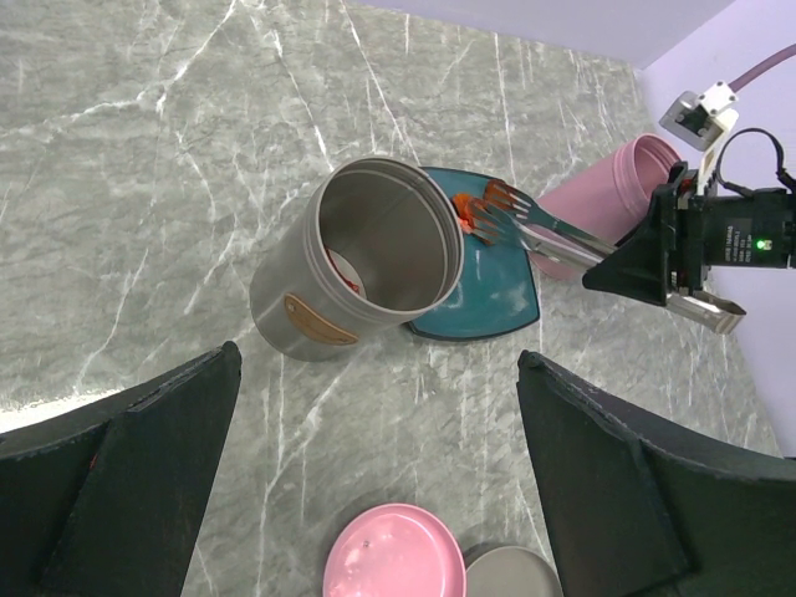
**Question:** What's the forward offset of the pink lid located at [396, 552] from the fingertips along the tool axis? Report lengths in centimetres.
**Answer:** 1.1 centimetres

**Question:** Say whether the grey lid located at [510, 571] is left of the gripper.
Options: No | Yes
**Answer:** No

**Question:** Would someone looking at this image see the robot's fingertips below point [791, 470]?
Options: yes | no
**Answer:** no

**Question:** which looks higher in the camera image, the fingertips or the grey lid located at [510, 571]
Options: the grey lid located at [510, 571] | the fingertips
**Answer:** the fingertips

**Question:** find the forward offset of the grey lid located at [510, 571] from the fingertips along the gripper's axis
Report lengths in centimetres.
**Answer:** 0.9 centimetres

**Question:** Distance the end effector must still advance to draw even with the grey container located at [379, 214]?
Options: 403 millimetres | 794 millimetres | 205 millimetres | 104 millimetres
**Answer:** 205 millimetres

